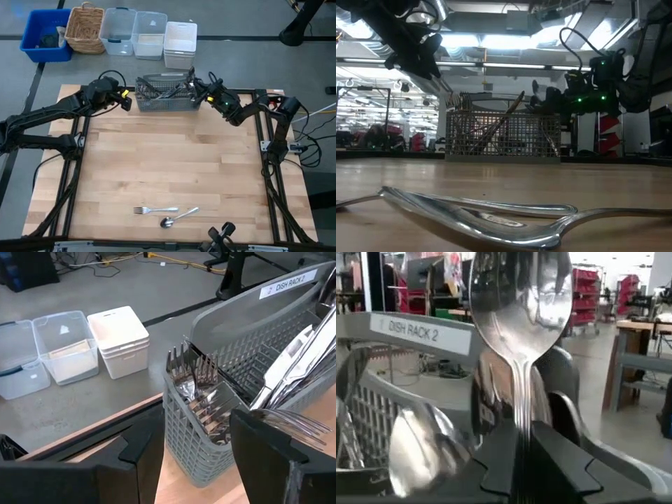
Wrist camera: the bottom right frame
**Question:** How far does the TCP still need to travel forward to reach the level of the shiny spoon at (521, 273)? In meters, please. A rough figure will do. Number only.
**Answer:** 0.02

